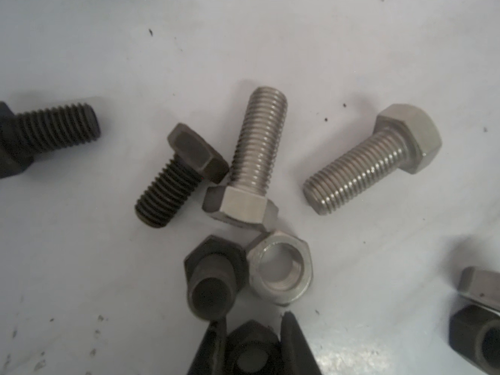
Prompt: in this photo, which way does the silver nut at x=280, y=290 have to slide to end up at the black screw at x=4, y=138: right or left?
1. left
2. right
Response: 1. left

Prompt: If the robot picked up the black nut at x=483, y=337, would it need to carry it left or right to reach the silver nut at x=280, y=290?
1. left
2. right
Response: 1. left

Prompt: Is the silver nut at x=280, y=290 narrow enough to fit between fingers with a 0.06 m opening?
1. Yes
2. No
Response: 1. Yes

Prompt: can you tell me if the black screw is down or up from the silver nut at x=280, y=290 in the picture?
1. down
2. up
Response: 2. up

